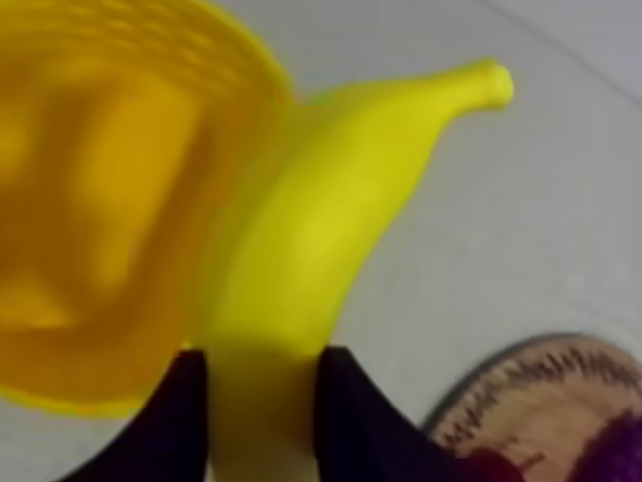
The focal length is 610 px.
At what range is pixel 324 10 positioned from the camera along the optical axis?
446mm

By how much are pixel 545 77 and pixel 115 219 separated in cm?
37.2

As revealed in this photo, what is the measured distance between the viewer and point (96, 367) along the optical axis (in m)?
0.34

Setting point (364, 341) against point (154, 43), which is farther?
point (364, 341)

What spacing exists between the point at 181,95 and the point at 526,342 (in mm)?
317

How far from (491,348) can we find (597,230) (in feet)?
0.49

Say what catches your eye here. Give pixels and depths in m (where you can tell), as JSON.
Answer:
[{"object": "basket", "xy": [55, 191], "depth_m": 0.370}, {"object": "banana", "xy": [315, 238]}]

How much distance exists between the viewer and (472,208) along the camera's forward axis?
1.514ft

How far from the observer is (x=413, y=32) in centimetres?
46.3

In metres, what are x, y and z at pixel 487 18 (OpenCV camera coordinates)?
(0.145, -0.190, 0.485)

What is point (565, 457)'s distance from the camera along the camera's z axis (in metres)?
0.46

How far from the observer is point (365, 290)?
0.43 m

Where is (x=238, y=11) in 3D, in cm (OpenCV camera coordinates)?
(-5.9, -17.1, 42.9)

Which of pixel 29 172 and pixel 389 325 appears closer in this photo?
pixel 29 172

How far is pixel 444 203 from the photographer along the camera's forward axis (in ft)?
1.49

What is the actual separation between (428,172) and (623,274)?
21.1 centimetres

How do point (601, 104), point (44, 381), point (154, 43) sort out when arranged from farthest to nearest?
point (601, 104) > point (154, 43) > point (44, 381)

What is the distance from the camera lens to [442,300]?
44.7 cm
